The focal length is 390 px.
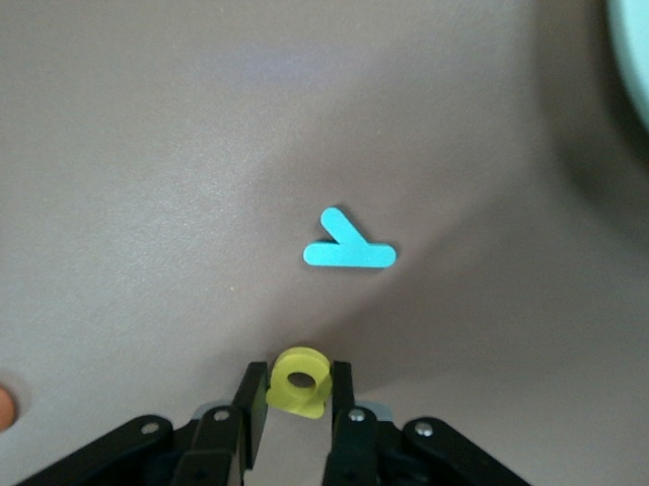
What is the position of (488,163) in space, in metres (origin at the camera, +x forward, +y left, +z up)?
(0.151, -0.062, 0.031)

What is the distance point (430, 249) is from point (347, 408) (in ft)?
0.23

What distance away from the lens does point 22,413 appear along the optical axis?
175 millimetres

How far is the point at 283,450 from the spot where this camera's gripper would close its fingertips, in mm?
35

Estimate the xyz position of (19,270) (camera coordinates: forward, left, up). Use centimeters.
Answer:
(16.5, 13.0, -1.1)

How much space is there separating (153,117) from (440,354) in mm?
151

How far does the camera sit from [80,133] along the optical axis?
6.11 inches

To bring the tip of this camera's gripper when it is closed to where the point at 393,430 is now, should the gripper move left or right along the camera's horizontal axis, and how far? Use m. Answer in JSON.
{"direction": "right", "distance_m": 0.031}

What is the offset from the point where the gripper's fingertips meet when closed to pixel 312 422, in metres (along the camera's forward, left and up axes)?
(0.008, -0.005, -0.018)

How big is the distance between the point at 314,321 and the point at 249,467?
0.06 metres

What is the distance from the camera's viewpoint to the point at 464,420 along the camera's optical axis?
0.554 ft

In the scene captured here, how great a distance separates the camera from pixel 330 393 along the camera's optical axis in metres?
0.16

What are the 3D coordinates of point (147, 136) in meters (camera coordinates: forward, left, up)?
(0.154, 0.071, 0.043)

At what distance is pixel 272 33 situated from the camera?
147mm

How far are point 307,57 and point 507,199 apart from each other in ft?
0.31

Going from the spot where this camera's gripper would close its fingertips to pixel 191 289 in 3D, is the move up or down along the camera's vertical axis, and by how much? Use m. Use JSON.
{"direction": "up", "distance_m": 0.041}

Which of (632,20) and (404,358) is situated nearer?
(632,20)

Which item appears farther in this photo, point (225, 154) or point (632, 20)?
point (225, 154)

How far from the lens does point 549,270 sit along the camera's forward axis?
6.19 inches

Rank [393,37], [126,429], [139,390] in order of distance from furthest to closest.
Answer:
[139,390] → [393,37] → [126,429]

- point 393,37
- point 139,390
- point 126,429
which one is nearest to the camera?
point 126,429

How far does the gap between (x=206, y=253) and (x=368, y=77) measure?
9.5 cm

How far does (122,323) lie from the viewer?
167 millimetres

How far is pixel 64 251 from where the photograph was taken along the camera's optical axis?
0.16 metres

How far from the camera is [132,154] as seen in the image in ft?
0.51

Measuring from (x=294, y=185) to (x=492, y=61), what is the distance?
3.46 inches
